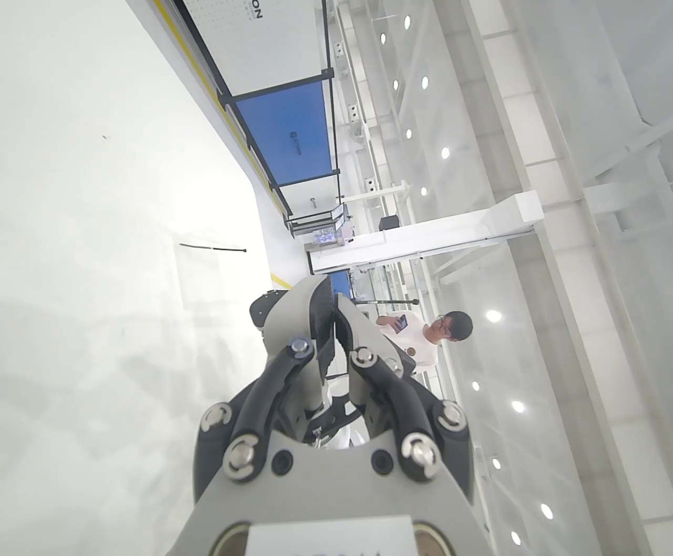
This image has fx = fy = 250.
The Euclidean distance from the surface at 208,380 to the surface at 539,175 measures 337.0cm.
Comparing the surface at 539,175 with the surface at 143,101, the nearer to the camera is the surface at 143,101.
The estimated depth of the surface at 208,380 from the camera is 30.0cm.
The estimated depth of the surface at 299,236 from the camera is 444.5cm.
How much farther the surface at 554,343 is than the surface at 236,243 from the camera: 218.8cm.
